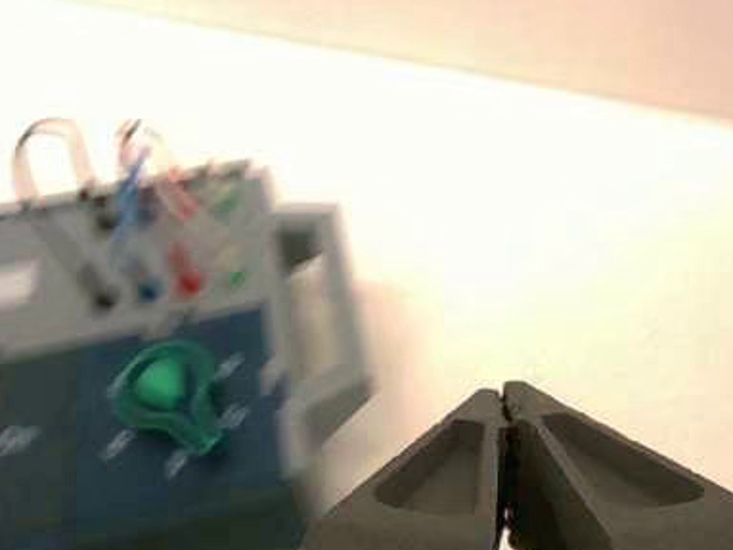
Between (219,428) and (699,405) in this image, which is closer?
(219,428)

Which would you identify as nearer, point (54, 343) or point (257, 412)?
point (257, 412)

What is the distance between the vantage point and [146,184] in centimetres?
50.0

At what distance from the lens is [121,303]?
0.448 meters

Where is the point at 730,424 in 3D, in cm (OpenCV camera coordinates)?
(20.2, 8.3, 43.2)

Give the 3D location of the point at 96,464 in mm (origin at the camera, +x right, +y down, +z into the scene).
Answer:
(-123, 87, 391)

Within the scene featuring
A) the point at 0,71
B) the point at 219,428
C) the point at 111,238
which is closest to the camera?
the point at 219,428

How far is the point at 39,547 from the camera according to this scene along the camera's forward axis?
37.0 centimetres

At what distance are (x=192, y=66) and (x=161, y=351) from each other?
34.9cm

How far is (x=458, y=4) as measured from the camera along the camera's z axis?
594 millimetres

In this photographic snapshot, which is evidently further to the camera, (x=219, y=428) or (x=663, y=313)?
(x=663, y=313)

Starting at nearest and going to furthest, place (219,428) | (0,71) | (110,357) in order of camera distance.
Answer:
(219,428)
(110,357)
(0,71)

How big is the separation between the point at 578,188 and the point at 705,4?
0.147 metres

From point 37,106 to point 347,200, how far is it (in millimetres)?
274

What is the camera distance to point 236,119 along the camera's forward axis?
633 millimetres

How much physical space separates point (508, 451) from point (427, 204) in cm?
44.7

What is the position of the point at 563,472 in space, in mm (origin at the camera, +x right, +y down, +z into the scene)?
(24, 24, 96)

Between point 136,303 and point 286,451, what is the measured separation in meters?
0.125

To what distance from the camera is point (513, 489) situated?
123 mm

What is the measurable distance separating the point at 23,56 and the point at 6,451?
1.388 ft

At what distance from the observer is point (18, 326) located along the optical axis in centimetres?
44.7

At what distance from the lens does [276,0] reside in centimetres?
65.7

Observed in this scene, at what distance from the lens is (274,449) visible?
1.255 feet
